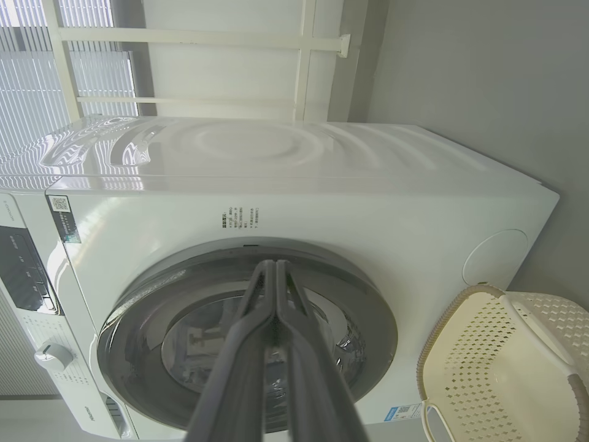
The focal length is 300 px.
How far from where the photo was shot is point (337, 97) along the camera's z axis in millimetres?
1236

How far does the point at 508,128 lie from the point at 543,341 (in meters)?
0.387

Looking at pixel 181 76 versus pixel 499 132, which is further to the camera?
pixel 181 76

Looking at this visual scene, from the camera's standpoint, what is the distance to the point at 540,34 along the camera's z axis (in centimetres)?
52.2

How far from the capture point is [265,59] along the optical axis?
3.868 ft

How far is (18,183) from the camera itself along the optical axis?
334 mm

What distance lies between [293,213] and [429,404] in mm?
461

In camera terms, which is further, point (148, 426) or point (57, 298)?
point (148, 426)

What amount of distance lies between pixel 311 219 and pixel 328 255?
5.4 cm

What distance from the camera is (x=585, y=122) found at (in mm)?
452

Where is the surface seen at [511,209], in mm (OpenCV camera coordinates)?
(305, -15, 453)

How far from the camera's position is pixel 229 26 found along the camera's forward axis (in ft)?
3.639

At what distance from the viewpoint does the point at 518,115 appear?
560mm

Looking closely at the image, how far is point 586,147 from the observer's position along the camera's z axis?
450 mm

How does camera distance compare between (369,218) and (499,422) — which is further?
(499,422)

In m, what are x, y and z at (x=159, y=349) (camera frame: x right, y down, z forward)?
(-0.221, 0.209, 0.455)

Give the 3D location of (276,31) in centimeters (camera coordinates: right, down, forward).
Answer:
(-7.2, -69.2, 114.6)

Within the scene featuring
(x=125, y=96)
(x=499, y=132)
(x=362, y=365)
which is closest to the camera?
(x=362, y=365)

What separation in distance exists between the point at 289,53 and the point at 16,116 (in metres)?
1.128

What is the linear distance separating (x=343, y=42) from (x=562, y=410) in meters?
1.180

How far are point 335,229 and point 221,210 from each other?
15.4 centimetres

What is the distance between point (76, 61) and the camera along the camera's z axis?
1.059 meters

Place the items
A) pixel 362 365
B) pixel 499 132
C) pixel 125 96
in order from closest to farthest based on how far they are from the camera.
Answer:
pixel 362 365 < pixel 499 132 < pixel 125 96
